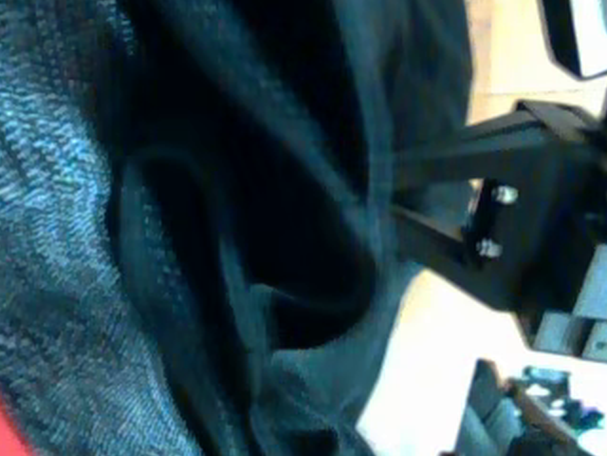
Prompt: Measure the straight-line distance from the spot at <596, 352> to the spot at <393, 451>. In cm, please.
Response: 24.8 cm

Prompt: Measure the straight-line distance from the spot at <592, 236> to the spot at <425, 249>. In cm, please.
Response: 5.7 cm

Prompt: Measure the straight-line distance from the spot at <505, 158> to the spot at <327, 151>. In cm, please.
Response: 14.2 cm

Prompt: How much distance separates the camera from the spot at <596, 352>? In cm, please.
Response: 22.0 cm

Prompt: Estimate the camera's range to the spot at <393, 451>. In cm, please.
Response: 43.7 cm

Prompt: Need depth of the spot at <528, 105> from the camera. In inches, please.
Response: 10.5 in

